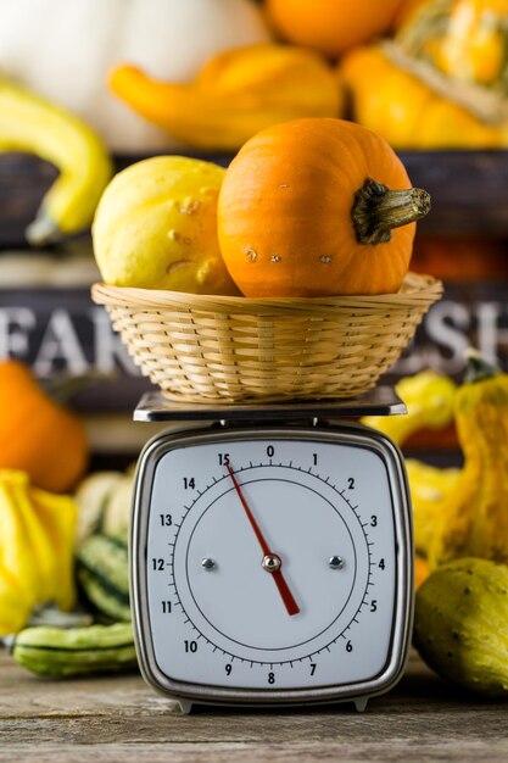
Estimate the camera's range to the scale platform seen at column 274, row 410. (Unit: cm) Roughly 91.8 cm
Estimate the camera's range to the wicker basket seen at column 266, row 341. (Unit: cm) Roughly 89.8 cm
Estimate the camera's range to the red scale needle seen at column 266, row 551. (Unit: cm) Roughly 93.3 cm
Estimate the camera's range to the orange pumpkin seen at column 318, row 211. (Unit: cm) Roughly 87.4 cm
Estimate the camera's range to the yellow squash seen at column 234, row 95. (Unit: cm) Roughly 135.2 cm
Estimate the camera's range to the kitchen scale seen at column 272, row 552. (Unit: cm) Roughly 93.3 cm
